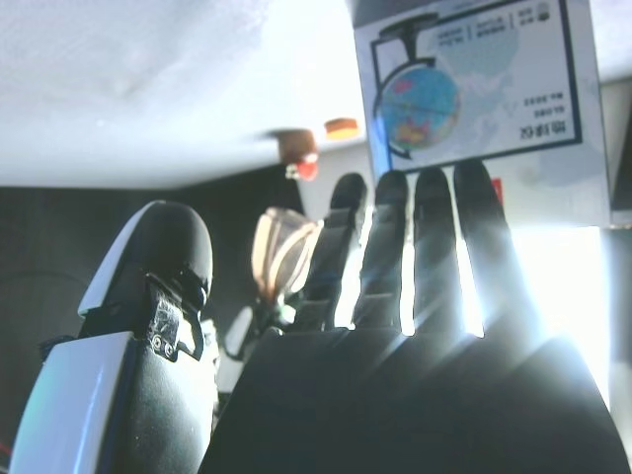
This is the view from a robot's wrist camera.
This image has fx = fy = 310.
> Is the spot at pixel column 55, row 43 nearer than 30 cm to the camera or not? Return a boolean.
True
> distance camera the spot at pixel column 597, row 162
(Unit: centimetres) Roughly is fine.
17 cm.
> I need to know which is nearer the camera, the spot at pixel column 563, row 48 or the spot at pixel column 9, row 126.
The spot at pixel column 563, row 48.
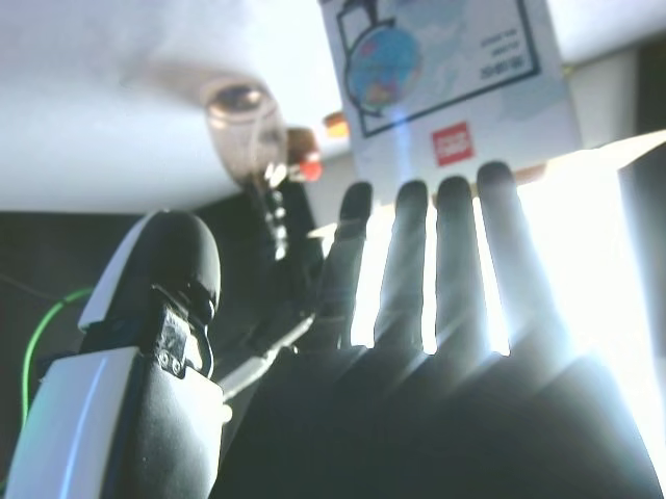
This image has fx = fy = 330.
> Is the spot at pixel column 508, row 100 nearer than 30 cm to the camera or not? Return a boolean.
True
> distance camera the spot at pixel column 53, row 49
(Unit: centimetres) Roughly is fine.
19 cm.
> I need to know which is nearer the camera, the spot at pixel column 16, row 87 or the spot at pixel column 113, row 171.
The spot at pixel column 16, row 87.
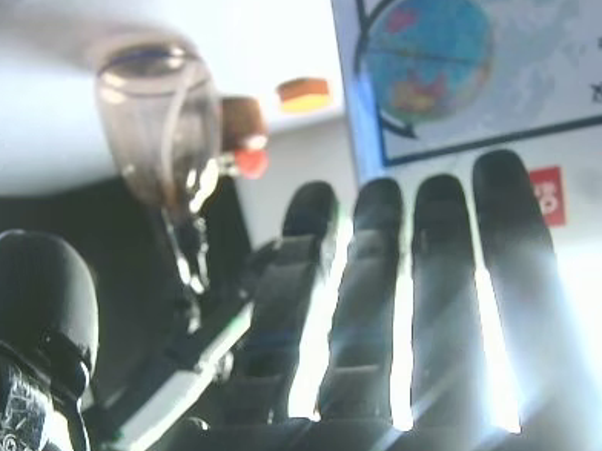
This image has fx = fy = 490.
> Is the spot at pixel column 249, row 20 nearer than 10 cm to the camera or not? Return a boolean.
False
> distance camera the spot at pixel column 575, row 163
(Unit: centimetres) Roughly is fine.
19 cm.
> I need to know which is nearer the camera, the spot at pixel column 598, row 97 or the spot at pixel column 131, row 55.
The spot at pixel column 598, row 97.
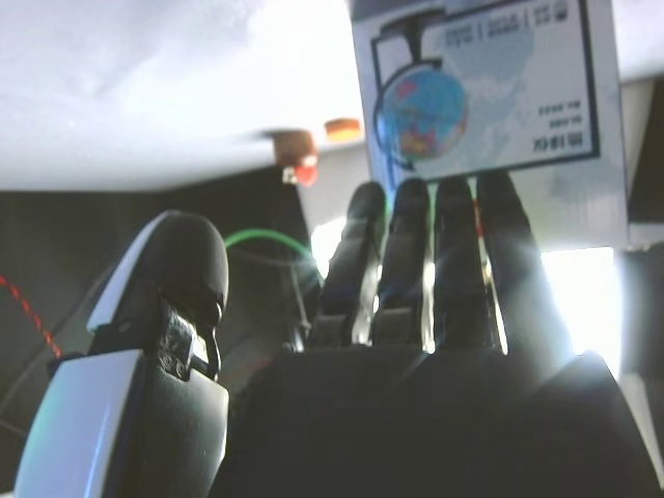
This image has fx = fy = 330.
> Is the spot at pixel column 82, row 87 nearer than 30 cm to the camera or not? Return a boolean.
True
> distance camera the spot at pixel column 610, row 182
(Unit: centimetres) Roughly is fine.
17 cm.
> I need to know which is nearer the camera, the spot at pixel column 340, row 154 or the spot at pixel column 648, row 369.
The spot at pixel column 340, row 154.
